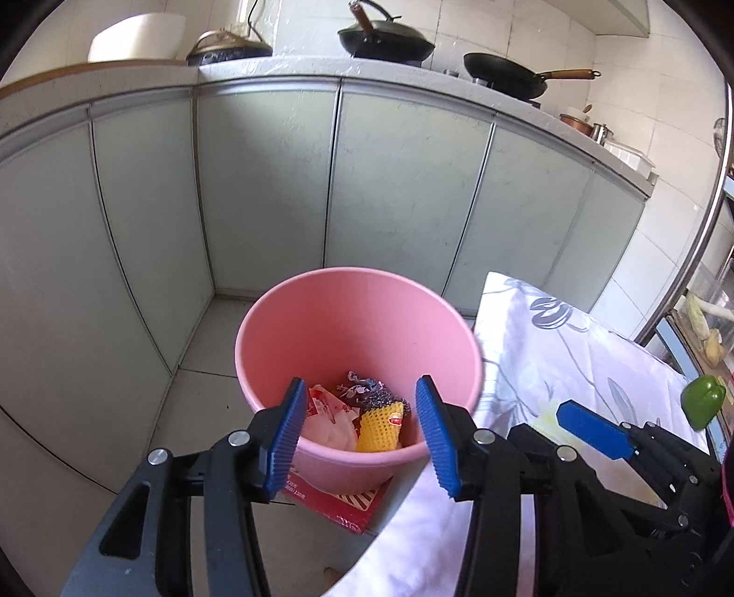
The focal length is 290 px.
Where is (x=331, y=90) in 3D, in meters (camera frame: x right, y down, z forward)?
(-0.080, -0.488, 0.539)

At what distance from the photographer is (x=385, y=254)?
2.752ft

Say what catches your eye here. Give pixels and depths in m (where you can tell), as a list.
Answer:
- pink bucket (291, 331): 0.318 m
- green pepper (702, 401)
- yellow foam net (380, 427)

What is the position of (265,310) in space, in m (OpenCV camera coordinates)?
(-0.099, 0.011, 0.270)

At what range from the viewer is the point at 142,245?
45.7 cm

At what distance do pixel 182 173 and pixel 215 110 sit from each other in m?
0.18

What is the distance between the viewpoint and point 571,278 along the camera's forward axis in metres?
0.90

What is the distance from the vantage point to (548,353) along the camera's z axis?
28.5 cm

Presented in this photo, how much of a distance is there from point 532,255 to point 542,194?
221mm

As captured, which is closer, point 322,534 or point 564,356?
point 564,356

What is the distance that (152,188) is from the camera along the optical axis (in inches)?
17.72

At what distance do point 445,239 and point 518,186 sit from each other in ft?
0.91

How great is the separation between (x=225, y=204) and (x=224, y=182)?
67 millimetres

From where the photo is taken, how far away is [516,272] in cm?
88.7

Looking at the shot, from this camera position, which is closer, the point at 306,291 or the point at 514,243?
the point at 306,291

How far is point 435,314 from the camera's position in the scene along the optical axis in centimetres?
31.2

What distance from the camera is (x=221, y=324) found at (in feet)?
2.73

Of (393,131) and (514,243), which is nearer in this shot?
(393,131)
